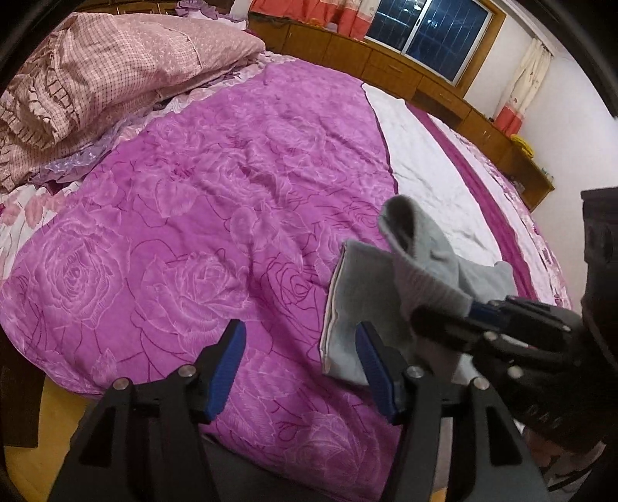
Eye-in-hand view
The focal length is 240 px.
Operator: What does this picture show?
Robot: Robotic grippers are handling a grey piece of fabric on a bed covered with floral bedding.
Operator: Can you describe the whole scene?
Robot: A bedroom is seen from a gripper's camera, with a bed spread with purple rose-patterned bedding and a pile of pink checked bedding on one side. A grey cloth lies on the bed and is partly raised near a second black gripper. Behind the bed are wooden furniture, a window and red and white curtains.
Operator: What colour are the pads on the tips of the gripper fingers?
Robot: Blue and black
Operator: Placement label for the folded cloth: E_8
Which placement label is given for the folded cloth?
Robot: E_8
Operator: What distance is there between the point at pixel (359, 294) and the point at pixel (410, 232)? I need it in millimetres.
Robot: 63 millimetres
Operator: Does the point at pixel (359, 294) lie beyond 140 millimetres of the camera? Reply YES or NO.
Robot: YES
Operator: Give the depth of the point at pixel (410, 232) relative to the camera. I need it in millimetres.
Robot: 156 millimetres
